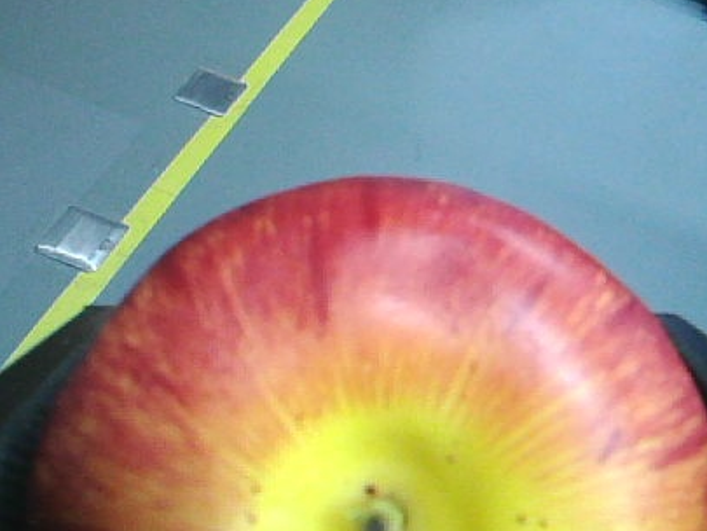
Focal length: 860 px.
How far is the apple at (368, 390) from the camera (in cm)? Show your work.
Real size ≈ 6.7 cm
Edge pixels: (65, 390), (695, 390)
Size in pixels = 695 − 65 = 630 px
Distance = focal length × real size ÷ size in pixels = 860 × 6.7 ÷ 630 = 9.1 cm
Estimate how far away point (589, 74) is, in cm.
202.6
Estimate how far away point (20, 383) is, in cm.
9.4
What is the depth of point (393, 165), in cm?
175.5
